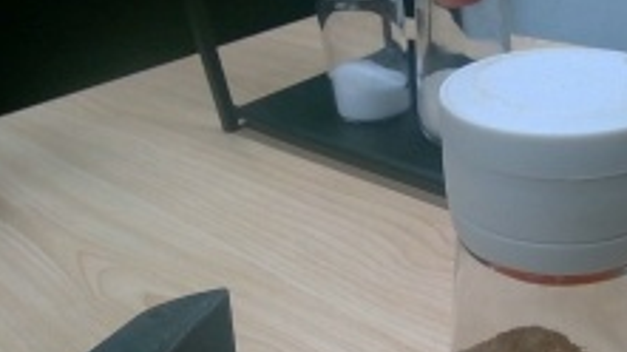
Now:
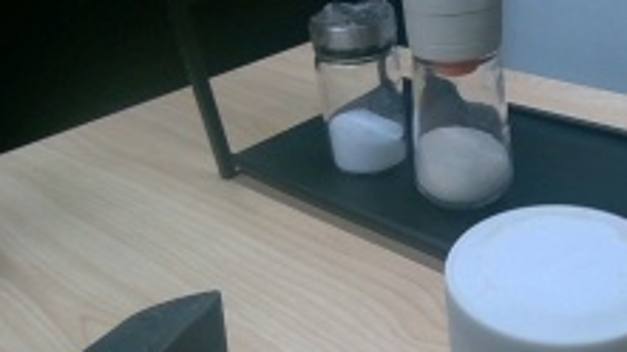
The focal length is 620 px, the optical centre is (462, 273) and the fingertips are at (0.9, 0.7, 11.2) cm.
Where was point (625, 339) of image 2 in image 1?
out of view
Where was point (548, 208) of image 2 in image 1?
[550, 52]
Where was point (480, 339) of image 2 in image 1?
[476, 142]
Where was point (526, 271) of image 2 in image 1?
[524, 90]
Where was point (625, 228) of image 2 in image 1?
out of view
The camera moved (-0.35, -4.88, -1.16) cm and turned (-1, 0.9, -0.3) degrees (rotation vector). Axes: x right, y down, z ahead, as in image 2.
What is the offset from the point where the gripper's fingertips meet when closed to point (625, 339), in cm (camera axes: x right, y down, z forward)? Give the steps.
In image 1: out of view, so can't triangulate
Estimated depth ≈ 14.9 cm
Right of the camera = (x - centre x) × depth / focal length = (625 - 462) × 14.9 / 620 = 3.9 cm
Down from the camera = (y - centre y) × depth / focal length = (339 - 273) × 14.9 / 620 = 1.6 cm
From the fingertips = (right, down, depth) - fingertips = (3.9, 1.6, 14.9) - (0.9, 0.7, 11.2) = (3.0, 0.9, 3.7) cm
Is that point where the fingertips would close? no
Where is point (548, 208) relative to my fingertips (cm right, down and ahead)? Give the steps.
In image 1: (550, 52)
Lens distortion: small
Corrected for the turn = (550, 52) rotated by (1, -0.9, 0.3) degrees = (542, 41)
Shift in y = 41 - 208 = -167 px
Pixels from centre = 41 - 273 = -232 px
Depth = (focal length × move down - pixels from centre × move ahead) / shift = (620 × (-4.88) - (-232) × (-1.16)) / (-167) = (-3025.6 - 269.12) / (-167) = -3294.72 / (-167) = 19.7 cm
Right of the camera = (x - centre x) × depth / focal length = (548 - 462) × 19.7 / 620 = 2.7 cm
Down from the camera = (y - centre y) × depth / focal length = (208 - 273) × 19.7 / 620 = -2.1 cm
From the fingertips = (right, down, depth) - fingertips = (2.7, -2.1, 19.7) - (0.9, 0.7, 11.2) = (1.8, -2.8, 8.5) cm
Is that point where the fingertips would close? no
